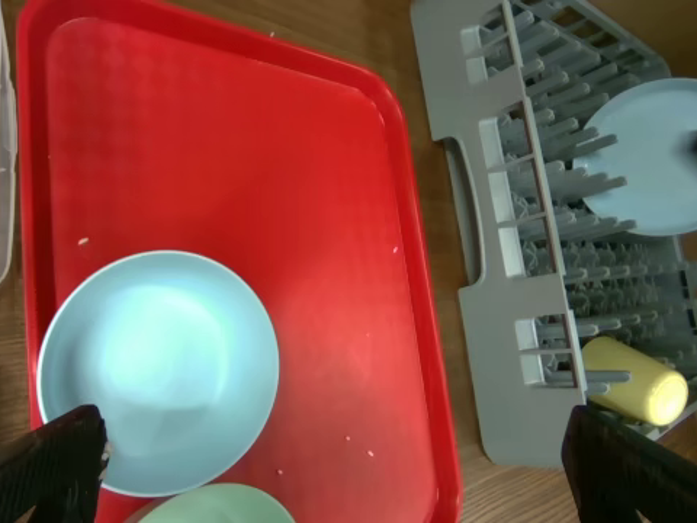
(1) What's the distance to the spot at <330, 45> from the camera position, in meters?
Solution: 0.416
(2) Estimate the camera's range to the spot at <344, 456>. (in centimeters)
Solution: 34.1
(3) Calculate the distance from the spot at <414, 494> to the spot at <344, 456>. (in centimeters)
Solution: 8.0
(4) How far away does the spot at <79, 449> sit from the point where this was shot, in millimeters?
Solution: 84
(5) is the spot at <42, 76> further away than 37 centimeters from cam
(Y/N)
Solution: N
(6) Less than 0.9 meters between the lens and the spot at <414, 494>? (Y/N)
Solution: Y
